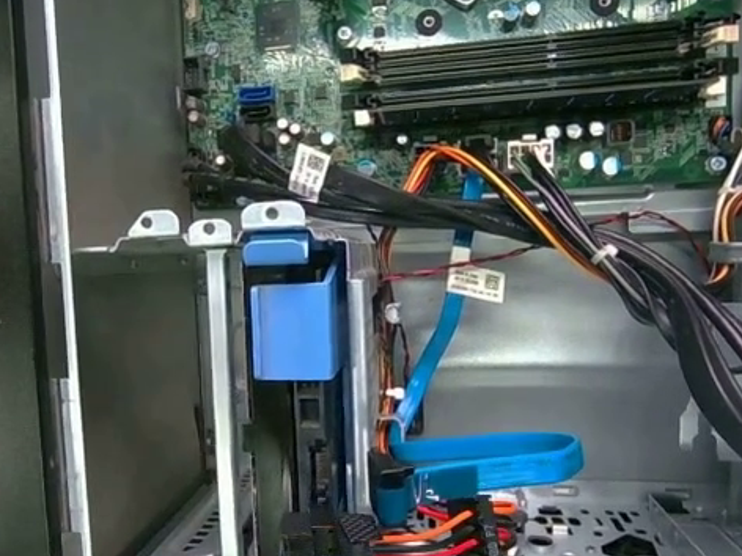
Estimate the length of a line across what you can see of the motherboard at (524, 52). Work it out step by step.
Physical size ≈ 24.3 cm
Endpoints: (184, 52), (731, 52)
Apparent size = 731 - 184 = 547 px
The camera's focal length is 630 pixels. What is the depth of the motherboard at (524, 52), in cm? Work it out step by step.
Depth = focal length · physical size / apparent size = 630 · 24.3 / 547 = 28.0 cm
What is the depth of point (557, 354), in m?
0.305
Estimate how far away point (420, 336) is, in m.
0.319
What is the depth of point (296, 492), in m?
0.178
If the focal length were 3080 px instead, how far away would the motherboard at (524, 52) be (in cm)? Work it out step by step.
Depth = focal length · physical size / apparent size = 3080 · 24.3 / 547 = 136.8 cm
